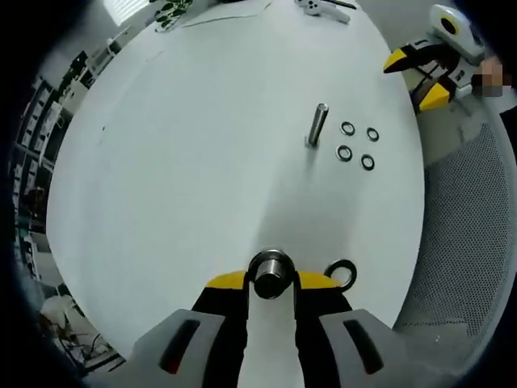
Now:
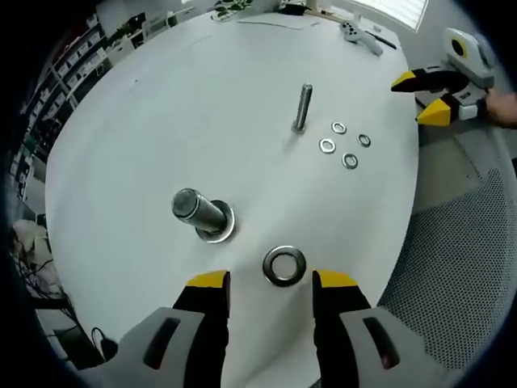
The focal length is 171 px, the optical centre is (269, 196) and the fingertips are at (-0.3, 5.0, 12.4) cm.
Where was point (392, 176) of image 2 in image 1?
[403, 164]
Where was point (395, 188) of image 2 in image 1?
[408, 175]
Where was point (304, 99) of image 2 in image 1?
[319, 118]
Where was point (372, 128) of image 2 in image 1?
[374, 116]
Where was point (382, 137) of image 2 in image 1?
[384, 124]
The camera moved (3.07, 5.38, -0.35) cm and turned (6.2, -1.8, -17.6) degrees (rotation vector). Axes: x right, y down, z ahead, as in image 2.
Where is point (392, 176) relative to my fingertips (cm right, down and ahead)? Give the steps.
In image 1: (403, 164)
Lens distortion: too large to triangulate
Estimated depth ≈ 16.3 cm
Right of the camera ≈ 14.5 cm
Down from the camera ≈ -2.3 cm
Offset = (right, down, depth) − fingertips = (14.5, -2.3, 16.3) − (-0.3, 5.0, 12.4) = (14.8, -7.3, 3.9) cm
Between the fingers? no
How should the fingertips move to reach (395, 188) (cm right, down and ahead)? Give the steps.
In image 1: (408, 175)
Lens distortion: too large to triangulate
Estimated depth ≈ 15.9 cm
Right of the camera ≈ 14.7 cm
Down from the camera ≈ -0.9 cm
Offset = (right, down, depth) − fingertips = (14.7, -0.9, 15.9) − (-0.3, 5.0, 12.4) = (15.0, -5.9, 3.5) cm
Between the fingers? no
